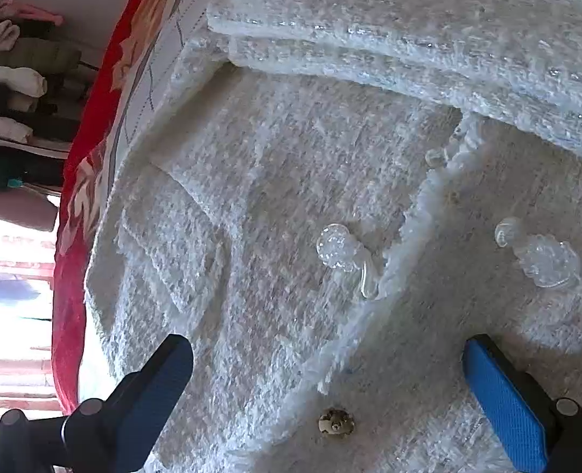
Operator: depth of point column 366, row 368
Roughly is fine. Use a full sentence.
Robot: The camera is separated from point column 366, row 368 by 110 millimetres.
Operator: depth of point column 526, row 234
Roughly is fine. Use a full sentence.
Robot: The camera is separated from point column 526, row 234 by 85 millimetres.
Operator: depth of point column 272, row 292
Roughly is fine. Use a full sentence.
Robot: The camera is separated from point column 272, row 292 by 145 millimetres.
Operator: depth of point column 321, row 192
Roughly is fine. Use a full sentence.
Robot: The camera is separated from point column 321, row 192 by 140 millimetres.
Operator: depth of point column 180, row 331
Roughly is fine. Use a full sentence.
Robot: The camera is separated from point column 180, row 331 by 181 millimetres.
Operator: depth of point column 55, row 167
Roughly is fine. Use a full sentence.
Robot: The camera is separated from point column 55, row 167 by 1081 millimetres.
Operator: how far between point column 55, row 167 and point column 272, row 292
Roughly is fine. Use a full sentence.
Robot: The 3D distance between point column 55, row 167 and point column 272, row 292 comes to 1377 millimetres.
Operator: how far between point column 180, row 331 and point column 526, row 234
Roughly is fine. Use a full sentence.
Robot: Point column 180, row 331 and point column 526, row 234 are 178 millimetres apart.
